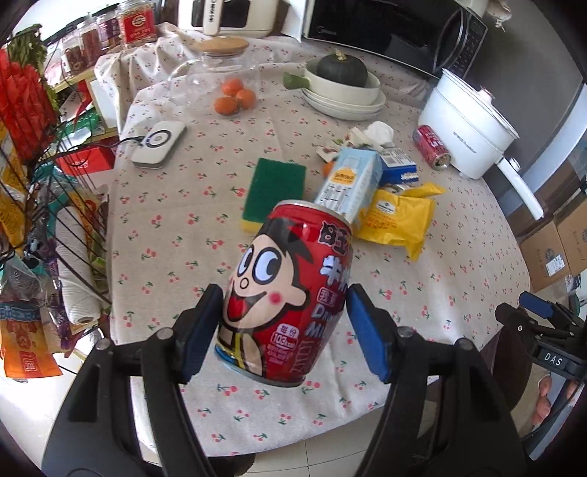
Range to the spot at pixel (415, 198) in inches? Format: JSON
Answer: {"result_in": 9.2}
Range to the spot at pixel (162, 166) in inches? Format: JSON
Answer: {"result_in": 10.6}
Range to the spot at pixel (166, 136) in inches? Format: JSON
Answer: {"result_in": 11.0}
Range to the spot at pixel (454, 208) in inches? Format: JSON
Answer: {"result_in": 12.4}
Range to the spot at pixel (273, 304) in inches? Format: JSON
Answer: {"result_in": 3.4}
